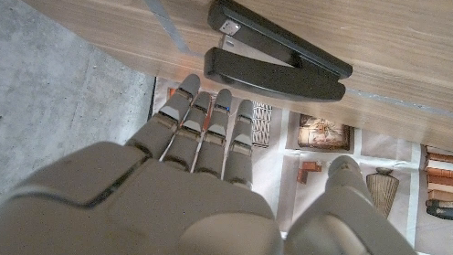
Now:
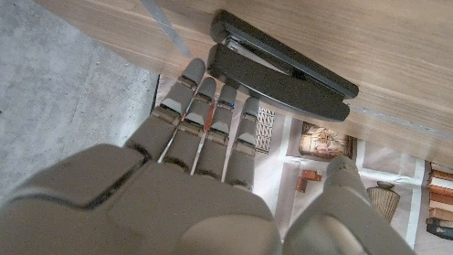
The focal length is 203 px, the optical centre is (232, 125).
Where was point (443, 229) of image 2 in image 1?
[443, 210]
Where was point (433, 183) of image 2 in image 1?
[430, 165]
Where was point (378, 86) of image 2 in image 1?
[371, 63]
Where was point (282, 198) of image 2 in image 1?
[284, 191]
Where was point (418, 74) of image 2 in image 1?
[408, 45]
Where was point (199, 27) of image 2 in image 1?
[197, 17]
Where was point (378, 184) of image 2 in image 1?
[377, 170]
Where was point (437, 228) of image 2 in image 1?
[437, 210]
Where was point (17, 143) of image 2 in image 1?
[18, 149]
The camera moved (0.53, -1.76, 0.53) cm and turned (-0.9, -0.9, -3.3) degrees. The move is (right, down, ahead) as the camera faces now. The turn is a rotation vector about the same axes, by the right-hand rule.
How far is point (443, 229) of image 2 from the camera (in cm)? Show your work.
Match in image 1: (443, 210)
Lens distortion: small, but non-square pixels can throw off triangulation
Estimated depth ≈ 49.0 cm
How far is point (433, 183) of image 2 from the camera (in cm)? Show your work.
Match in image 1: (430, 165)
Lens distortion: small
With the camera's turn undone = (430, 165) rotated by (0.9, 0.9, 3.3) degrees = (433, 174)
Disparity in y = 174 - 183 = -9 px, too small to triangulate
Estimated depth ≈ 50.3 cm
